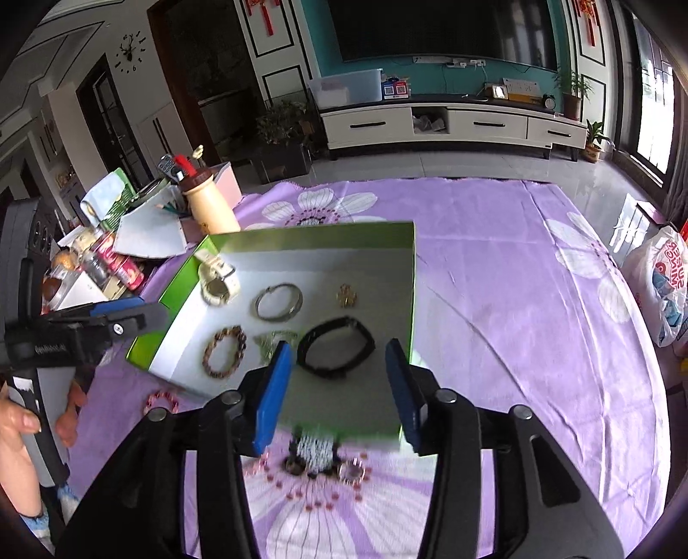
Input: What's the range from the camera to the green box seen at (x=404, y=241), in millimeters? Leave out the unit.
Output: 274
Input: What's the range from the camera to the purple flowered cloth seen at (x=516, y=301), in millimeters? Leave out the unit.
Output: 245
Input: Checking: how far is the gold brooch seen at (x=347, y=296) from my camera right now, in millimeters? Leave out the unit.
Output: 291
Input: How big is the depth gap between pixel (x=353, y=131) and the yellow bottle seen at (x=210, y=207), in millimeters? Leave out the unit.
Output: 1185
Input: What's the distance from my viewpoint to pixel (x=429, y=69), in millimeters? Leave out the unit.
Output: 1372
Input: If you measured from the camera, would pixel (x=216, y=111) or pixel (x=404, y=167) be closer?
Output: pixel (x=404, y=167)
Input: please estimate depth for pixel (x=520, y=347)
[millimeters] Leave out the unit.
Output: 209
